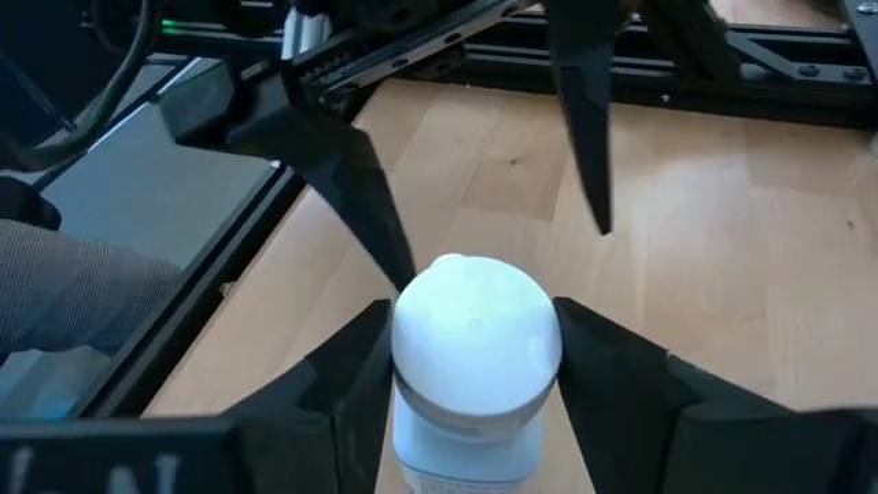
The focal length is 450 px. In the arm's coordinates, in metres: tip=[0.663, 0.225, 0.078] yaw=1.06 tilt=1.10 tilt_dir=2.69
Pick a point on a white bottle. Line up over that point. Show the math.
White bottle: pixel (476, 331)
Where the gripper would land: (479, 322)
Gap right in the image ≈ -0.001 m
Gap up in the image ≈ -0.006 m
Image right, in the arm's axes = (cos(yaw), sin(yaw)) = (cos(1.06), sin(1.06)) = (0.489, 0.872)
Image up, in the arm's axes = (-sin(yaw), cos(yaw)) = (-0.872, 0.489)
Move = gap right × image right + gap up × image up = -0.001 × (0.489, 0.872) + (-0.006) × (-0.872, 0.489) = (0.005, -0.004) m
Goal = tip + move = (0.663, 0.225) + (0.005, -0.004) = (0.668, 0.221) m
Distance to move = √(0.005² + (-0.004)²) = 0.006 m
Lined up before the move (within 0.02 m)? 0.006 < 0.02, so yes
